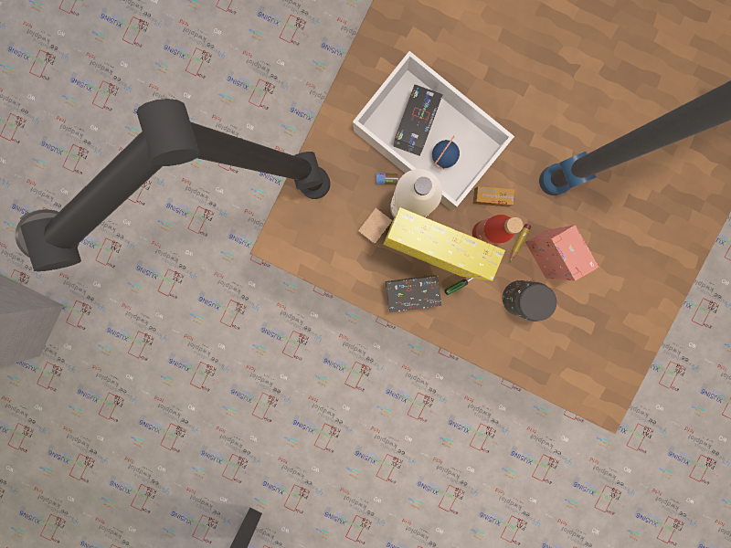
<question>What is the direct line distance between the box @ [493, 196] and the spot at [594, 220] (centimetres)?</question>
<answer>25.8cm</answer>
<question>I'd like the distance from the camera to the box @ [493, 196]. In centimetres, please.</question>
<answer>104.3cm</answer>
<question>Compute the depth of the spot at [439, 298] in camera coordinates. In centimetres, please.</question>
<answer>101.4cm</answer>
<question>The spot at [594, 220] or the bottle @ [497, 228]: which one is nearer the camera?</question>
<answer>the bottle @ [497, 228]</answer>
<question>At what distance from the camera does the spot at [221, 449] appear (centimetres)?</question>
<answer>201.4cm</answer>
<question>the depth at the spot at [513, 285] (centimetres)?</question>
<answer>104.0cm</answer>
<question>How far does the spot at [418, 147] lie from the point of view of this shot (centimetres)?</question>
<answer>101.0cm</answer>
